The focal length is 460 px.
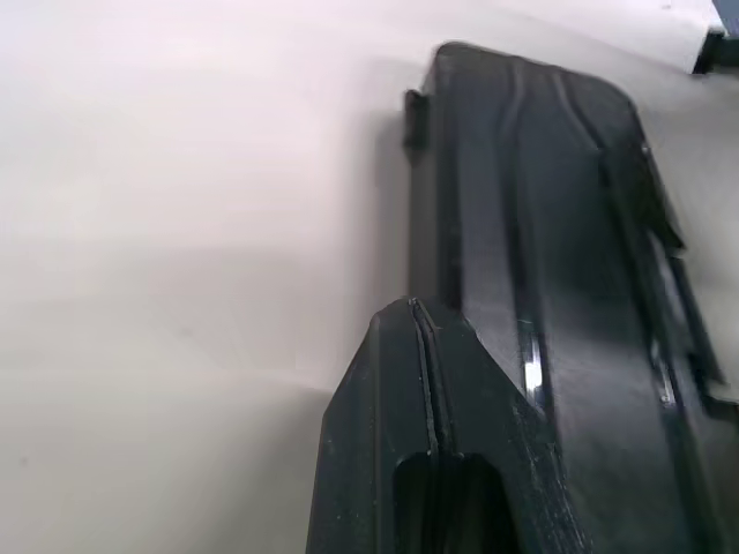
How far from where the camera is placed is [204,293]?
4.54 inches

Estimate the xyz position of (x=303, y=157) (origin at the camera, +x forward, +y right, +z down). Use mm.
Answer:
(147, -21, -40)

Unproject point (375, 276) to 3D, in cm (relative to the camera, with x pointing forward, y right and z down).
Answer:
(13.3, 0.2, -0.1)

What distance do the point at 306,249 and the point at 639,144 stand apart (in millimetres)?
119

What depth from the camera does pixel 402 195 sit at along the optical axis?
0.153 m

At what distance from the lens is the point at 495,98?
0.145 meters

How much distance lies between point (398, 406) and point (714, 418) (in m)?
0.090

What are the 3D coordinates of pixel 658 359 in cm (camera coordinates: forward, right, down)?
(11.0, 7.1, 1.9)

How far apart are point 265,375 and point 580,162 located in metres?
0.114

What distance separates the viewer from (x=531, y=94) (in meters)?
0.150

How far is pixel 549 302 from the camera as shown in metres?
0.109

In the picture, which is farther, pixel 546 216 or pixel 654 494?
pixel 546 216

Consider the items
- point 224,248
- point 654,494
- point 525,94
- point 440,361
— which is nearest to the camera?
point 440,361

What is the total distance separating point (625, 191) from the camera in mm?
139

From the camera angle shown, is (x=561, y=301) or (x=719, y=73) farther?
(x=719, y=73)

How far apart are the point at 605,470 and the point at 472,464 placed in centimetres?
5.4

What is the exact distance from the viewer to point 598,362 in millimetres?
105

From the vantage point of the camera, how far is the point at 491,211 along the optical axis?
12.0cm

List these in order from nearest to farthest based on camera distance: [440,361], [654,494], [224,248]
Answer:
[440,361] < [654,494] < [224,248]

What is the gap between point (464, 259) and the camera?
0.110 metres

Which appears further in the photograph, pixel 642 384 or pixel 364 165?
pixel 364 165

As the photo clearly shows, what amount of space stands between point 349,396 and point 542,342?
57 mm

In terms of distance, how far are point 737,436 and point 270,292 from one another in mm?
123
